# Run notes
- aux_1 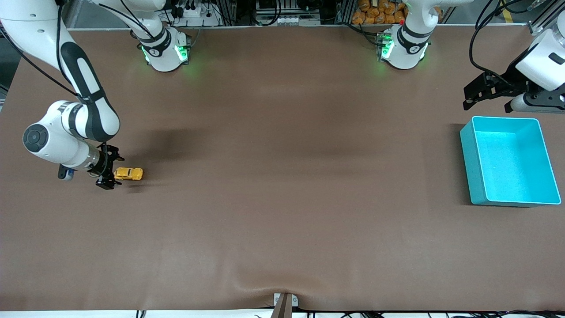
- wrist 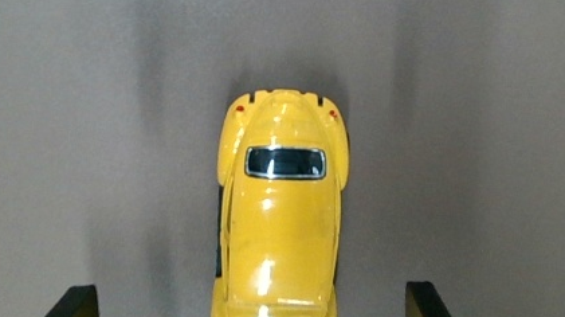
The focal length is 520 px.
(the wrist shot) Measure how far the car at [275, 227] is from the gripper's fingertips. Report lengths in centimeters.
2.4 centimeters
